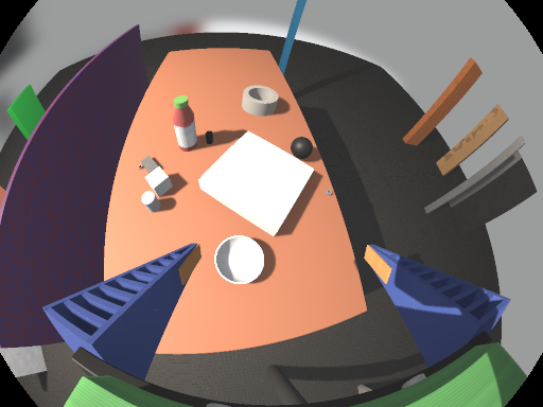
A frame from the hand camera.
fingertip aim correction toward the bowl seen at (239, 260) (mm; positive means right and up) = -68, -130
offset to the bottle seen at (185, 124), gripper frame (mm; positive means right and up and forward) = -190, 132, 286
the block seen at (149, 163) side relative to gripper (left/right) = left
distance, fingertips to the cap seen at (209, 137) (mm) = 405
